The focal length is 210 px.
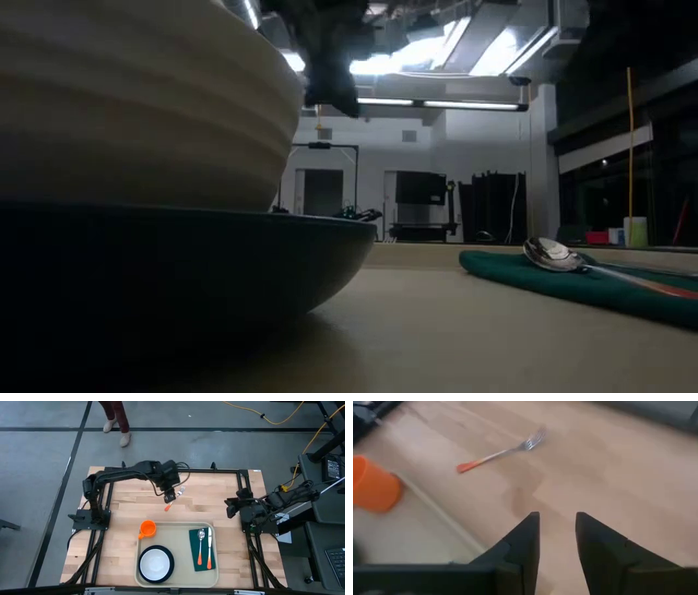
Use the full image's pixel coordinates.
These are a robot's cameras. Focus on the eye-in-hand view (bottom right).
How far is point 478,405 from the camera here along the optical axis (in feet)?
1.758

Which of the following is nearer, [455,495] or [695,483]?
[695,483]

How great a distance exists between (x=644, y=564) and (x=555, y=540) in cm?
27.6

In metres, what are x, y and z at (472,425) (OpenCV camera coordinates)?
(-0.125, -0.171, 0.507)

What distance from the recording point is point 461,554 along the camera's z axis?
359mm

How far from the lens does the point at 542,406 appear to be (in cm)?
47.6

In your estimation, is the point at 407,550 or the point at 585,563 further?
the point at 407,550

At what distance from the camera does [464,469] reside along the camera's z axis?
0.450 m

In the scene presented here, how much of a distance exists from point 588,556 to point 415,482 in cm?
46.8

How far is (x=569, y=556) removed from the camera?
1.035 ft

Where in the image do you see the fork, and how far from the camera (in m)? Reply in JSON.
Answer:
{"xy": [501, 452], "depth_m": 0.445}

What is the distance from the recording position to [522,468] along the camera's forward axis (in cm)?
41.3

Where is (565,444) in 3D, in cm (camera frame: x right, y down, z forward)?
(7.8, -10.4, 41.1)

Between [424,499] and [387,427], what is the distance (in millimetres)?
331

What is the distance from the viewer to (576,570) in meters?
0.304

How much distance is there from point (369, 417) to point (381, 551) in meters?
0.415

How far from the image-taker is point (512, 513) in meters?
0.374

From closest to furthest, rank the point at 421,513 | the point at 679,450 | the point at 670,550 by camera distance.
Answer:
the point at 670,550 < the point at 679,450 < the point at 421,513
